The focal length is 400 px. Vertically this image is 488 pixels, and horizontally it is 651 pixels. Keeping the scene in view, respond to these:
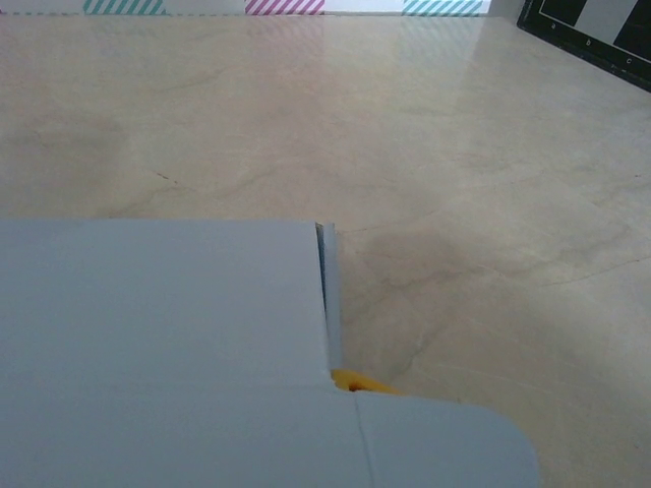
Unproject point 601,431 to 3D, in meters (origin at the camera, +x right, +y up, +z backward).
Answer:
(0.112, -0.074, -0.158)

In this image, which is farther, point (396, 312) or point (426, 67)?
point (426, 67)

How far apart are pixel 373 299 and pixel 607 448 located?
4.29 inches

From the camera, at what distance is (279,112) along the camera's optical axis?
0.300 metres

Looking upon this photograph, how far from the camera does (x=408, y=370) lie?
0.567ft

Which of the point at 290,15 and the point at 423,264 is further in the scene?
the point at 290,15

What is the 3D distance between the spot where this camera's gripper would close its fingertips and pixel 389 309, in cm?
10.4

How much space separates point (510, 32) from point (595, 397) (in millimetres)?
381

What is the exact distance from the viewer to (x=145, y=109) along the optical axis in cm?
29.8

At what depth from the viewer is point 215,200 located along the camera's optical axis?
237 mm

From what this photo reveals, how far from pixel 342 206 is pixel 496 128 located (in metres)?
0.145

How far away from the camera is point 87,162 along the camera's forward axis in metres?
0.256

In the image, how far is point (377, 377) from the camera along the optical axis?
0.170 m

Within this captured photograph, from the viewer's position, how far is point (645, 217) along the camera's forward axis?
238 millimetres

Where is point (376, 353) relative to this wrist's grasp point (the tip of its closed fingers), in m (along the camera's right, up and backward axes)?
(0.023, -0.013, -0.085)

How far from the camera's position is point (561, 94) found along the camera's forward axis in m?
0.330

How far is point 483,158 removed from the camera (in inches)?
10.64

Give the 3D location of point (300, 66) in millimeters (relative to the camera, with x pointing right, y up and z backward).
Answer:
(-18, 156, -348)

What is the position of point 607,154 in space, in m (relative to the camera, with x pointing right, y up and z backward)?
(0.201, 0.064, -0.278)

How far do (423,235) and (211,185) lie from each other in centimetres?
13.1

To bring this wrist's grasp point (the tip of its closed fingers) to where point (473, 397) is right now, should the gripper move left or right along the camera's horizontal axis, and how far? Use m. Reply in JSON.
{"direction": "right", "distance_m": 0.062}

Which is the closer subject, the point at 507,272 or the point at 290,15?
the point at 507,272

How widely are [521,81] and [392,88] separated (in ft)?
0.378

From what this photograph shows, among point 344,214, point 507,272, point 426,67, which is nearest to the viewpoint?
point 507,272

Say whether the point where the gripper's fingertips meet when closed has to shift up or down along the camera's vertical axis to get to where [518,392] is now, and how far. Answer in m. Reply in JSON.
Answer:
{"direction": "down", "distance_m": 0.027}

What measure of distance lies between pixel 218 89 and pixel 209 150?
8.0cm

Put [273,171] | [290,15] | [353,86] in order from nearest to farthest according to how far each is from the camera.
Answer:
[273,171] < [353,86] < [290,15]
